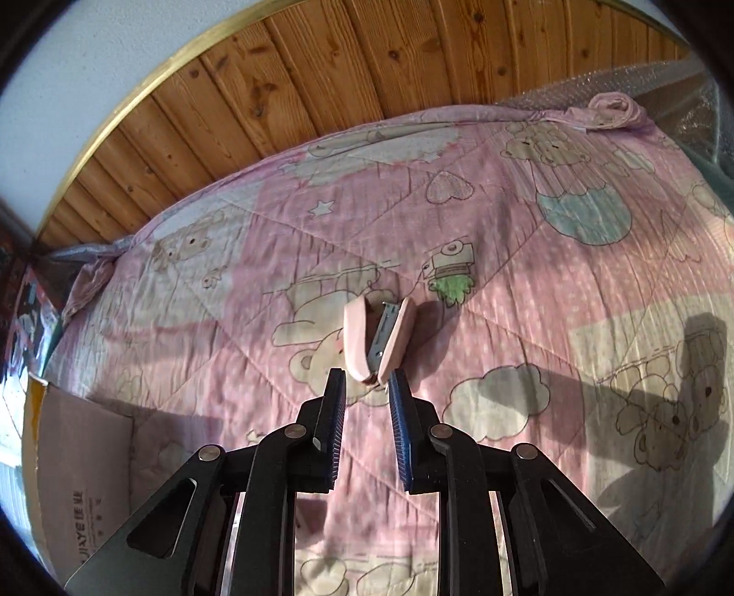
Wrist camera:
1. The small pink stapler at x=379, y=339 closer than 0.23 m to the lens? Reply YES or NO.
YES
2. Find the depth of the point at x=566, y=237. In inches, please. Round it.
7 in
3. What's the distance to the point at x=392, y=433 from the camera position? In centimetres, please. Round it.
16 cm
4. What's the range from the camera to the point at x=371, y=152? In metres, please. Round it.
0.31 m
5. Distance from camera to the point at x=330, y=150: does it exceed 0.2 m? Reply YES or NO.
YES
